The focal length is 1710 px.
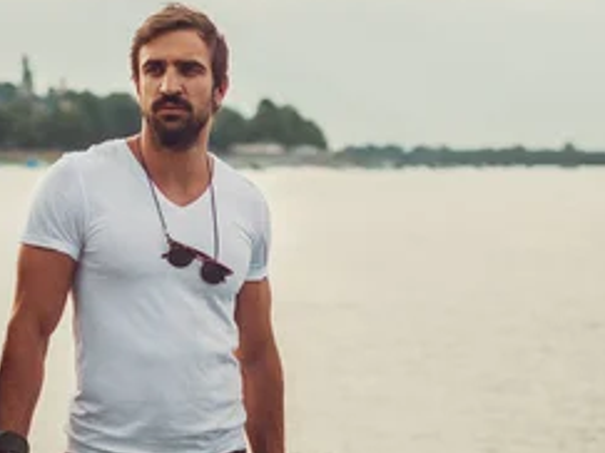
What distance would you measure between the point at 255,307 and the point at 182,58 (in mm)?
719

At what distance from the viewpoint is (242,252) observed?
448cm

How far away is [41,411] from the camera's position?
2092 cm

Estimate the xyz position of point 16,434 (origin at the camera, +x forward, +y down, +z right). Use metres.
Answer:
(4.23, 0.52, -0.71)

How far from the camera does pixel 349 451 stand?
19.2 metres

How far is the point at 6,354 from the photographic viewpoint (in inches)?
169

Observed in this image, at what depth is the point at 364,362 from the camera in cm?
2982

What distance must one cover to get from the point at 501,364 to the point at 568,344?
14.4 ft

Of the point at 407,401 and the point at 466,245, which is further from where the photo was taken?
the point at 466,245

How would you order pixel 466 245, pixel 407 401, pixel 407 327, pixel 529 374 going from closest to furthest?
1. pixel 407 401
2. pixel 529 374
3. pixel 407 327
4. pixel 466 245

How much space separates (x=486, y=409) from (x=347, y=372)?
4620mm

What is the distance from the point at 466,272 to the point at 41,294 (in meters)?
53.8

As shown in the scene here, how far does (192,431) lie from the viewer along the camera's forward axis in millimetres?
4325

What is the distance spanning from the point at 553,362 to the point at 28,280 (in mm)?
27203

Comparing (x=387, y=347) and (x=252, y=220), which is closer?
(x=252, y=220)

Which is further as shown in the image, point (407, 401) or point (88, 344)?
point (407, 401)

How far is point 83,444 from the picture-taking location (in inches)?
172

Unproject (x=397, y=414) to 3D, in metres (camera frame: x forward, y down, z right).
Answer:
(22.88, 2.49, 1.25)

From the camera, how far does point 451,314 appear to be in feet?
134

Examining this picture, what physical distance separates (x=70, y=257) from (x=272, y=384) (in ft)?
2.44

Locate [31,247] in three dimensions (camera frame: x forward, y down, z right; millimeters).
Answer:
(4321, 54, -689)

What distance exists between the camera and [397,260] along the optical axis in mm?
64624

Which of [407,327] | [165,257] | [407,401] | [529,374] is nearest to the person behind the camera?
[165,257]
